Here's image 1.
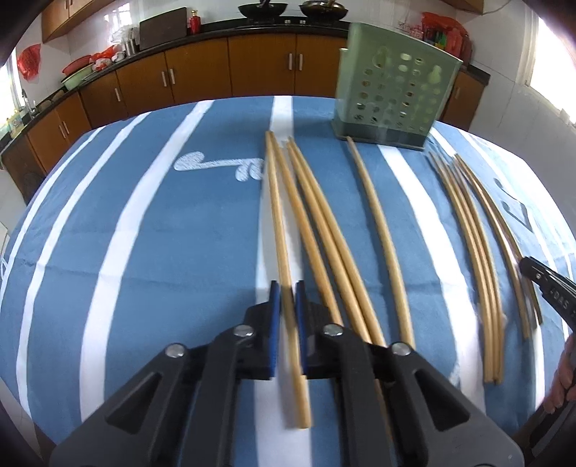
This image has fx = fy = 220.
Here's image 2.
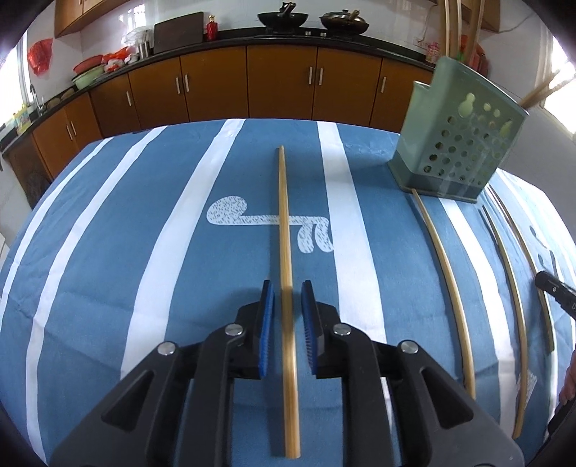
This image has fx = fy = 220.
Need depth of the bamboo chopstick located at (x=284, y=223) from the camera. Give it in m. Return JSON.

{"value_m": 0.158}

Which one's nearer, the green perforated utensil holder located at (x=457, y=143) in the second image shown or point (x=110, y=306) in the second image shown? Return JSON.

{"value": "point (x=110, y=306) in the second image shown"}

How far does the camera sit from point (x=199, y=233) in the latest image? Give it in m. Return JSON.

{"value_m": 0.154}

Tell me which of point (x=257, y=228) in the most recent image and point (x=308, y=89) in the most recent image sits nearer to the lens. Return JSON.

{"value": "point (x=257, y=228) in the most recent image"}

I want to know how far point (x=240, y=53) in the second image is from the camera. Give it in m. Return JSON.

{"value_m": 0.845}

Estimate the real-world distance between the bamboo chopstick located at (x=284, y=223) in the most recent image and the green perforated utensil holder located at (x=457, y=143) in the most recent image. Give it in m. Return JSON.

{"value_m": 0.177}

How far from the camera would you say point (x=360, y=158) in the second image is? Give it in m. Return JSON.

{"value_m": 0.231}

